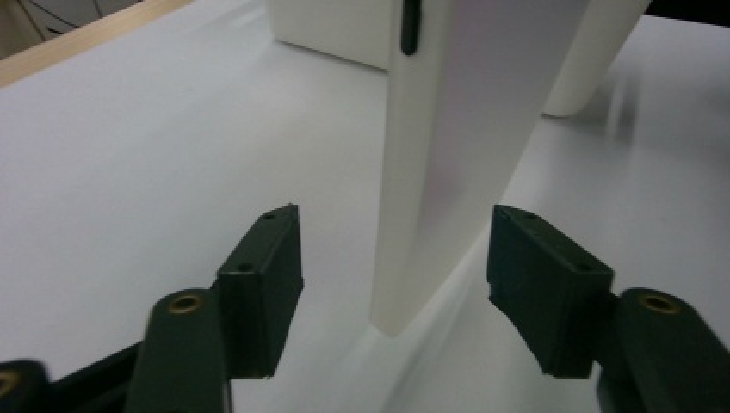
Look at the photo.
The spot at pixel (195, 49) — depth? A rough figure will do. 33 cm
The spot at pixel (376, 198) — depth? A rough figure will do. 22 cm
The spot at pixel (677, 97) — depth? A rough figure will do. 30 cm
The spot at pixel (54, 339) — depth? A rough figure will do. 16 cm
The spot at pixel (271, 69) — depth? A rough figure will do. 31 cm
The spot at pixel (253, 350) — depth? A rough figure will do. 7 cm
